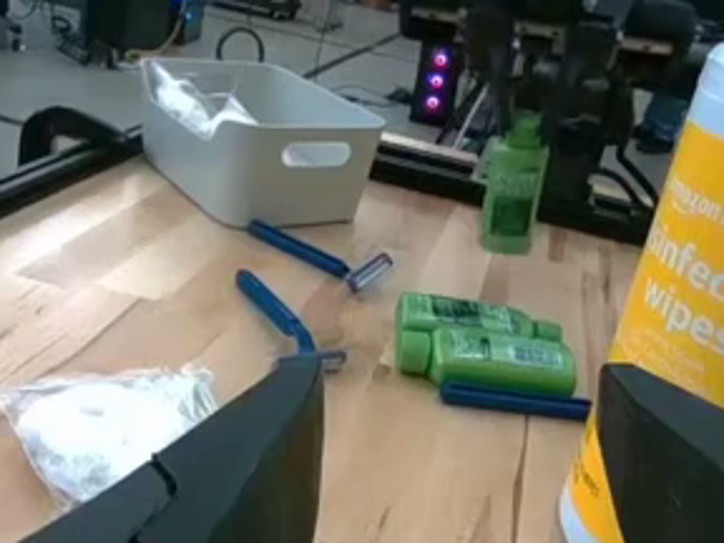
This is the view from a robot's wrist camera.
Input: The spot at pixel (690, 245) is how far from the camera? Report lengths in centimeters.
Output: about 24 centimeters
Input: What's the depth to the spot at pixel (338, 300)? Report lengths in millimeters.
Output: about 457 millimeters
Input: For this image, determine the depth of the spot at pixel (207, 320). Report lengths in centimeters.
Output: about 40 centimeters
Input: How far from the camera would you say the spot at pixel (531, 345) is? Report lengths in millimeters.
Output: about 405 millimeters
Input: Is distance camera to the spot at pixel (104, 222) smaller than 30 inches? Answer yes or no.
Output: yes
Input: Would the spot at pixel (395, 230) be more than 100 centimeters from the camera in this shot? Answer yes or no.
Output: no
